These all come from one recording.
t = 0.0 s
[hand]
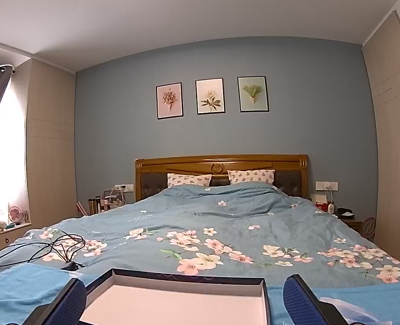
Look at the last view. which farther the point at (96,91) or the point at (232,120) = The point at (96,91).
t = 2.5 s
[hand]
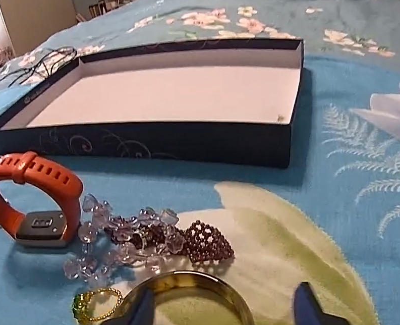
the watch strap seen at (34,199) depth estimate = 0.21 m.
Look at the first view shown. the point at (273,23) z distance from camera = 2.18 m.
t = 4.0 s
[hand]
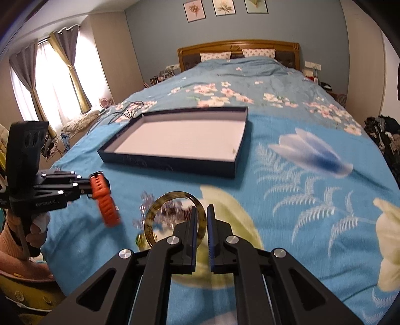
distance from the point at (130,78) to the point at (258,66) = 2.20 m.
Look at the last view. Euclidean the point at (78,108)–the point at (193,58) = 2.06 m.
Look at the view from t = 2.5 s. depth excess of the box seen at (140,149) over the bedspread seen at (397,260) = 0.09 m.
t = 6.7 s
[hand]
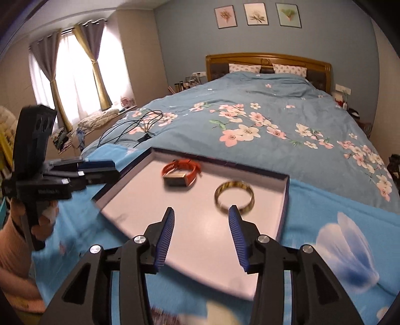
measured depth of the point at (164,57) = 2.22 m.
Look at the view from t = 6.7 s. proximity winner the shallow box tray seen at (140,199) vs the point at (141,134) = The shallow box tray seen at (140,199).
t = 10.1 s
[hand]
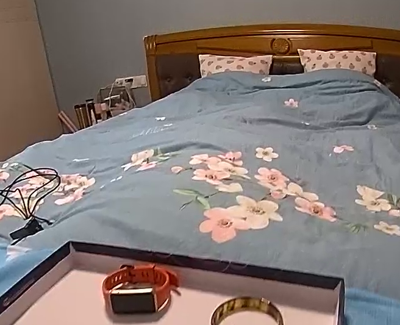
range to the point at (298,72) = 2.08 m.
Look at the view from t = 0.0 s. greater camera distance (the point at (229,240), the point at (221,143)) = The point at (221,143).
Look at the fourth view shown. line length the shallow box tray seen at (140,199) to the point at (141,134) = 0.60 m.
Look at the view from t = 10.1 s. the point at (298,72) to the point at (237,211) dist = 1.66 m.
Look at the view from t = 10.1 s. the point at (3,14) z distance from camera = 2.45 m.
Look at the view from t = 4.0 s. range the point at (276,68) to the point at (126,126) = 1.72 m.
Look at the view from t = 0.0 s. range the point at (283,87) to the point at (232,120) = 0.66 m.
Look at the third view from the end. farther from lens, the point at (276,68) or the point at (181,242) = The point at (276,68).
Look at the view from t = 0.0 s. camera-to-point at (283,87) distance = 2.40 m.
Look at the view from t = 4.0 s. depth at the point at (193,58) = 1.84 m.
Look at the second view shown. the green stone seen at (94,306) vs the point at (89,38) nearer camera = The green stone seen at (94,306).
